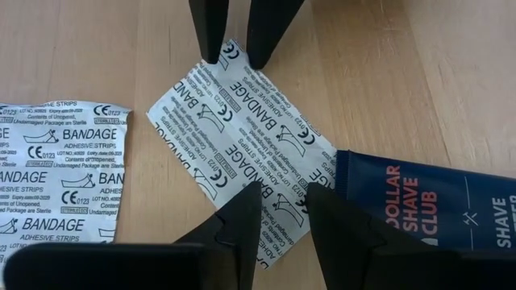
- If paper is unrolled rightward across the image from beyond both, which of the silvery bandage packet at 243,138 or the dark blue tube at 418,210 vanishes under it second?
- the dark blue tube
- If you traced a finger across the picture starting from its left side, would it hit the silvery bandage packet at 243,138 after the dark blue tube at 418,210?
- no
